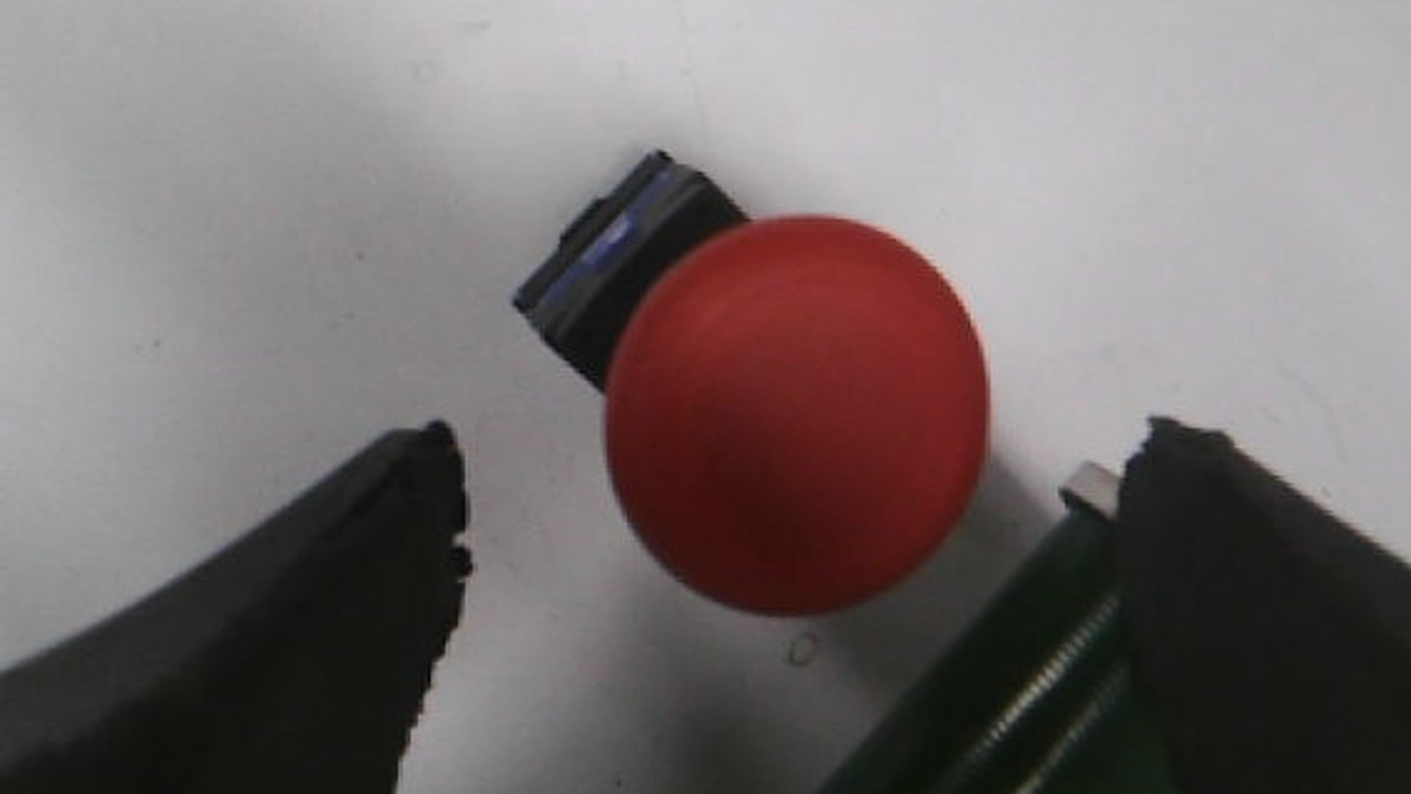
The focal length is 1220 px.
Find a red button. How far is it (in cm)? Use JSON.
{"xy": [800, 384], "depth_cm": 11.6}
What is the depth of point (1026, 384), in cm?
20.9
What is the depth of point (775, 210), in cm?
19.3
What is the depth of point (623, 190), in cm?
17.5
